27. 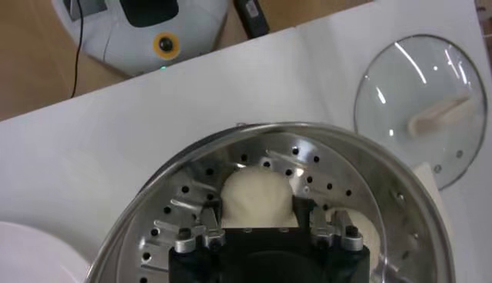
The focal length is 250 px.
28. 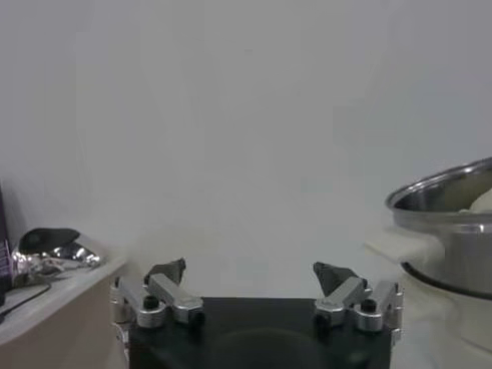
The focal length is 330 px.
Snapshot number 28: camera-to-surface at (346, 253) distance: 67.8 cm.
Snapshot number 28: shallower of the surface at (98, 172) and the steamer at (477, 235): The steamer at (477, 235).
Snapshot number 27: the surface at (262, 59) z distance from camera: 39.9 cm.
